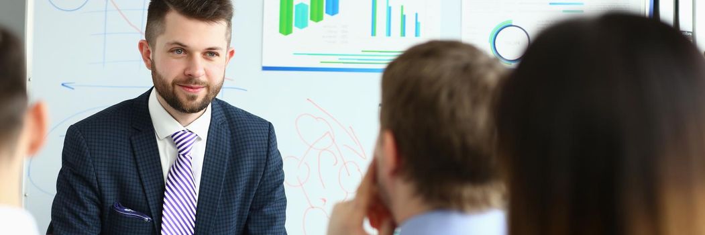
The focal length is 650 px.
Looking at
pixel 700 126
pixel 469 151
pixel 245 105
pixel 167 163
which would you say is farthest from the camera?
pixel 245 105

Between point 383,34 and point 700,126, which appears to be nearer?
point 700,126

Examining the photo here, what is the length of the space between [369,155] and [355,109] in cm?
19

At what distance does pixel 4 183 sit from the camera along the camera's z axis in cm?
70

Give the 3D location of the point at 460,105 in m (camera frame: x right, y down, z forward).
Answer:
(0.14, -0.02, 0.83)

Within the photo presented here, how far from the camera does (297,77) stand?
2.46m

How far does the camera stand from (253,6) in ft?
8.06

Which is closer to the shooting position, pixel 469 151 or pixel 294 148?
pixel 469 151

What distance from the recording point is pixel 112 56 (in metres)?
2.40

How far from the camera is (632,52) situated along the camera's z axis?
51 cm

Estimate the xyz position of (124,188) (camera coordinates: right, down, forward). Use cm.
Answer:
(-60, 19, 172)

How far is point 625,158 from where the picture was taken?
50cm

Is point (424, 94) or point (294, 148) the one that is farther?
point (294, 148)

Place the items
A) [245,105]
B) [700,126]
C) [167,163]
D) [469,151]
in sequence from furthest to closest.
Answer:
[245,105] > [167,163] > [469,151] > [700,126]

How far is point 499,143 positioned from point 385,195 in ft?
1.29

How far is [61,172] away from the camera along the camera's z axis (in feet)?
5.76

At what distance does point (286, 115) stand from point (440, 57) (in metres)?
1.64

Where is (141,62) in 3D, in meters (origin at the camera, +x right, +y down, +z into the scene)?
(-0.78, -0.20, 2.40)

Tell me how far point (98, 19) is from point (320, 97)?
865mm

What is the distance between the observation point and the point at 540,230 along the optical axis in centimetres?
55

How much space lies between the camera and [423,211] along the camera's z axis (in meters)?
0.85

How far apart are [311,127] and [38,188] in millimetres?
1019

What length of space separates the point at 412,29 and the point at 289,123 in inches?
23.3
